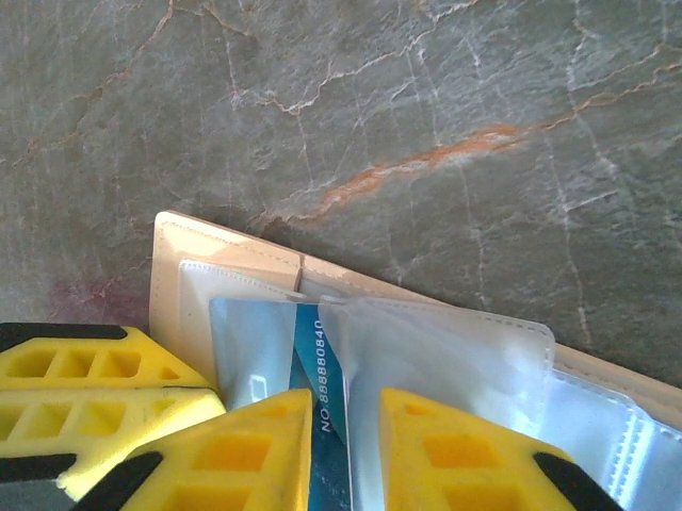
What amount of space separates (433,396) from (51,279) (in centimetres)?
20.4

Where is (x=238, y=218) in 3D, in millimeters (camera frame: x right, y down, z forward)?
(-35, -11, 135)

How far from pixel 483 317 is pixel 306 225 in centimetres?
5.5

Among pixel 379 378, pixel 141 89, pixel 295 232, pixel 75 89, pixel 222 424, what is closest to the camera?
pixel 222 424

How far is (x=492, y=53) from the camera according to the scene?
0.091 m

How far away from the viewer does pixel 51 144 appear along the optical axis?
20.4 centimetres

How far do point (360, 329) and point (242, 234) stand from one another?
0.050 m

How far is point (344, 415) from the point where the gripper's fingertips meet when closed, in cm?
0.8

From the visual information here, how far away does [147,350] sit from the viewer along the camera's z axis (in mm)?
130

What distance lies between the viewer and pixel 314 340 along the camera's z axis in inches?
4.12

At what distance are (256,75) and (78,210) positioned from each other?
0.392ft

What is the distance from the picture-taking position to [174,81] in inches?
5.95

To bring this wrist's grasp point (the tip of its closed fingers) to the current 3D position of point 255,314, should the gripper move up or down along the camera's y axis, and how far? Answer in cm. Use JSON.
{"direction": "up", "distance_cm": 1.7}

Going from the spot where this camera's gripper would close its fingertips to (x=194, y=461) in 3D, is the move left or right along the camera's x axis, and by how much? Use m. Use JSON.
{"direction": "left", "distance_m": 0.023}

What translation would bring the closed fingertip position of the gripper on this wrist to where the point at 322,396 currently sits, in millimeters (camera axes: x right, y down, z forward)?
(-6, 0, 8)

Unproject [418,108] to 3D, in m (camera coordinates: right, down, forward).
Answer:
(0.018, -0.035, 0.101)

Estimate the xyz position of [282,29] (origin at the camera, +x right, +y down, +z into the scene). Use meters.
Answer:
(-0.019, -0.066, 0.123)

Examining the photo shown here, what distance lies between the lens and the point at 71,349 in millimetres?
125

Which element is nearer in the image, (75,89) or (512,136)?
(512,136)

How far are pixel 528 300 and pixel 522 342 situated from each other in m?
0.010

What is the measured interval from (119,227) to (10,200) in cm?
11.4

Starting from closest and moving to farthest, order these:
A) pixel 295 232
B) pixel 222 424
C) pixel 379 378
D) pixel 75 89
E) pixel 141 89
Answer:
pixel 222 424 → pixel 379 378 → pixel 295 232 → pixel 141 89 → pixel 75 89

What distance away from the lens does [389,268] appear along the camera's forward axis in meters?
0.106

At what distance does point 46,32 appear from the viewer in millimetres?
204

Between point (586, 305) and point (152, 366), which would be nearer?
point (586, 305)

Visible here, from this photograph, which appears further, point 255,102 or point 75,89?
point 75,89

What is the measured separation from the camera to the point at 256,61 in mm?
129
